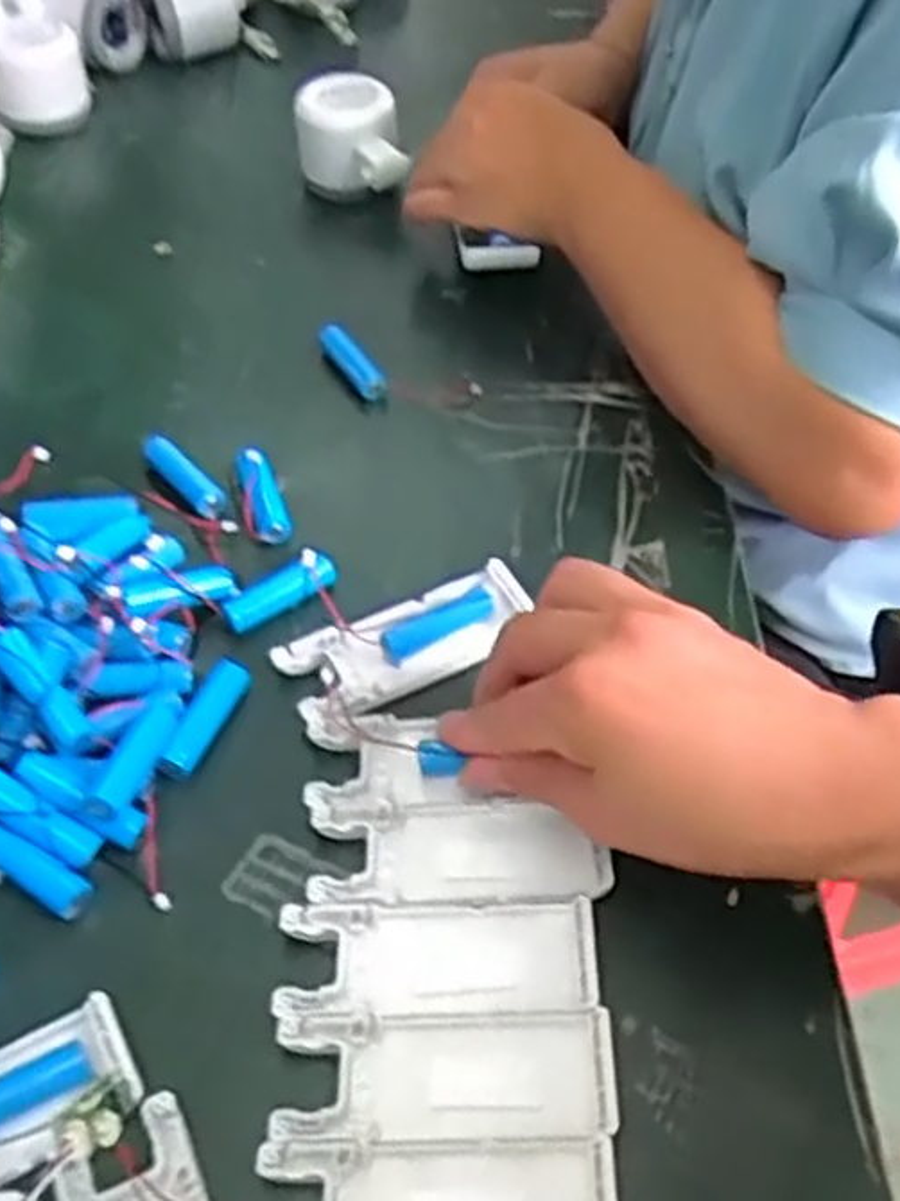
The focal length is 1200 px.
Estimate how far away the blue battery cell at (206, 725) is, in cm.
45.9
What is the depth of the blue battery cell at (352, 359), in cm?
60.8
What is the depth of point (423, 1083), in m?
0.37
